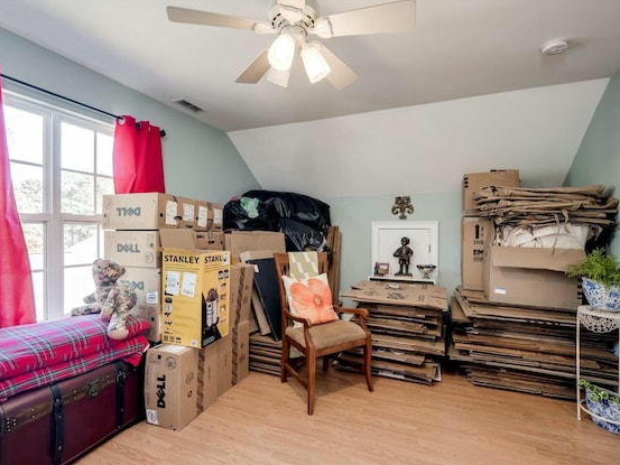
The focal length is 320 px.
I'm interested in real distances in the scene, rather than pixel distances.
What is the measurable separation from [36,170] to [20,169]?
9 cm

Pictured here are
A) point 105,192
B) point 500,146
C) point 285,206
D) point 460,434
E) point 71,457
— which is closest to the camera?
point 71,457

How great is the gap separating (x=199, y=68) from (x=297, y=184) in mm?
2015

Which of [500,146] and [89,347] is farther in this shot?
[500,146]

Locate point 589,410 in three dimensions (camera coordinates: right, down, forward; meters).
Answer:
(1.83, 1.17, 2.11)

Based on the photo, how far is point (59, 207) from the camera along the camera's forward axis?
226 cm

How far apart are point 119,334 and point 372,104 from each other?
272 centimetres

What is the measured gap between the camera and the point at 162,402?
2.01 metres

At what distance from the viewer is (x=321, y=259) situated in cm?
309

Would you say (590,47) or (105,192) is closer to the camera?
(590,47)

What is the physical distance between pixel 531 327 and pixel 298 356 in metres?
1.94

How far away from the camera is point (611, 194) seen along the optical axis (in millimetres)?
2408

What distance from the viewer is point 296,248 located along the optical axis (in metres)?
3.78

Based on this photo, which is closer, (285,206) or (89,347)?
(89,347)

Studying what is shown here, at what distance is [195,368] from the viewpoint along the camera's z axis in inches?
83.4

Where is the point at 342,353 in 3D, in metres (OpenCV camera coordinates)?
(0.29, 1.09, 2.90)

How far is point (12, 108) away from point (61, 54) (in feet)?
1.63

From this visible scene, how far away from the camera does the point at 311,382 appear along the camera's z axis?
219 cm

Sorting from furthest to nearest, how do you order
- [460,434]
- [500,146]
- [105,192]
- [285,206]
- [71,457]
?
1. [285,206]
2. [500,146]
3. [105,192]
4. [460,434]
5. [71,457]

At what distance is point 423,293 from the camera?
3.03 metres

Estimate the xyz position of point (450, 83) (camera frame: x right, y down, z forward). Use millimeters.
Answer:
(1121, -1193, 2572)

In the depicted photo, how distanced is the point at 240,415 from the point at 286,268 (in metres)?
1.18

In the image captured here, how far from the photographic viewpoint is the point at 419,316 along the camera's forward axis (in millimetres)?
2731
